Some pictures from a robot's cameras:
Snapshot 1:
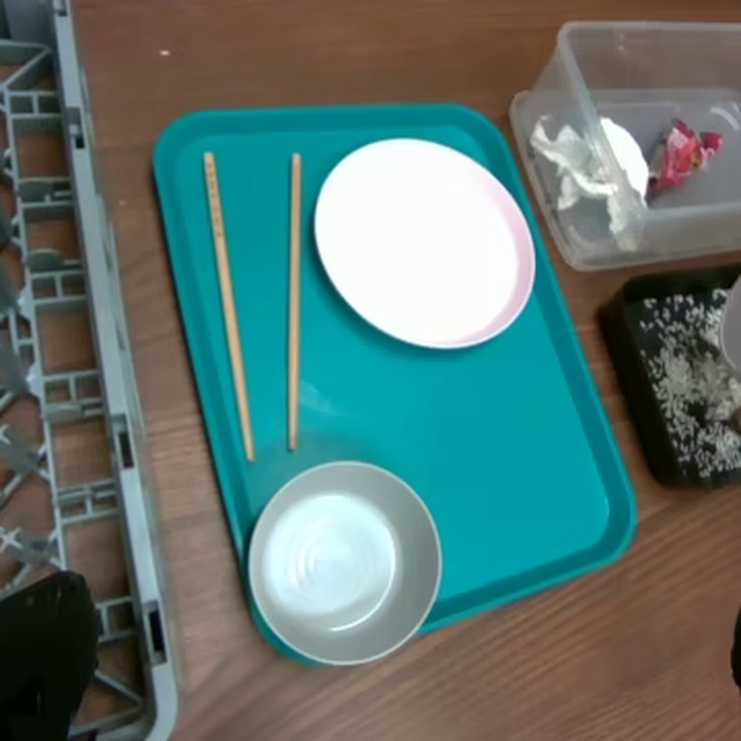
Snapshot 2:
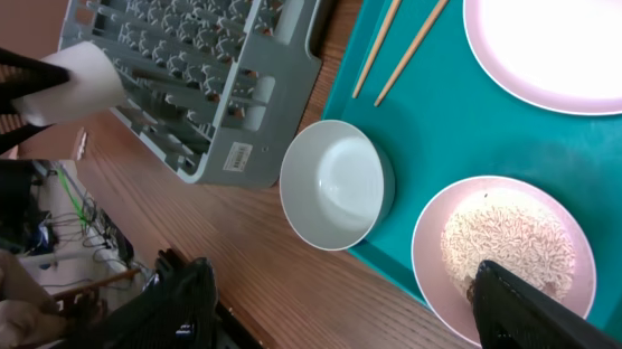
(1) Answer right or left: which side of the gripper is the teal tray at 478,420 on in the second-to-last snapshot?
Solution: right
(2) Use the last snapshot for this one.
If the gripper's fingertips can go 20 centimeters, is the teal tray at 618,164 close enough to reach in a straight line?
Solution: no
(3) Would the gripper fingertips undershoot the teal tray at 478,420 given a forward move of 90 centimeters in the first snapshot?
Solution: no
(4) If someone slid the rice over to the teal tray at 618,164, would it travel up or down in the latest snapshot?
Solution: up
